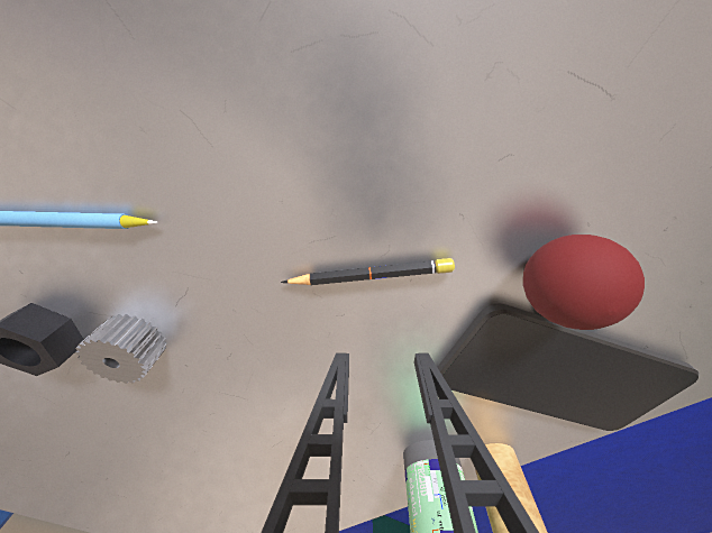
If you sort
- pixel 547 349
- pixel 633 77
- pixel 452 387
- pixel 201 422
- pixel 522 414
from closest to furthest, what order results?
pixel 633 77, pixel 547 349, pixel 452 387, pixel 522 414, pixel 201 422

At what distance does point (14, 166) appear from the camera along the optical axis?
13.1 cm

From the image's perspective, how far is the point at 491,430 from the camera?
0.764ft

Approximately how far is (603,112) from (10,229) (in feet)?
0.934

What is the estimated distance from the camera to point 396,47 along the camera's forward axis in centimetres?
10.3

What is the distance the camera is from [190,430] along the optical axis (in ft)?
0.818

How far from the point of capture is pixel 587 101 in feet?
0.361

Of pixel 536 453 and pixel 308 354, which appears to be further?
pixel 536 453

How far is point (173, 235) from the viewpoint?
14.7cm

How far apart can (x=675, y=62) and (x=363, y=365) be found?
0.666 feet

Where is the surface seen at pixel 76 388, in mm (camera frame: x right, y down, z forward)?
(-219, 96, 222)

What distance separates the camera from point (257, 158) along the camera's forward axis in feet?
0.412

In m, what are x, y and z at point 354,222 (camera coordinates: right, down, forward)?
(-0.001, -0.022, 0.140)

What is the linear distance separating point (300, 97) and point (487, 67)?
72 millimetres

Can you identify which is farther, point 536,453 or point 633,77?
point 536,453

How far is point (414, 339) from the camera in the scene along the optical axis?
0.594ft

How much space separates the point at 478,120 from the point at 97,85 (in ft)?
0.504
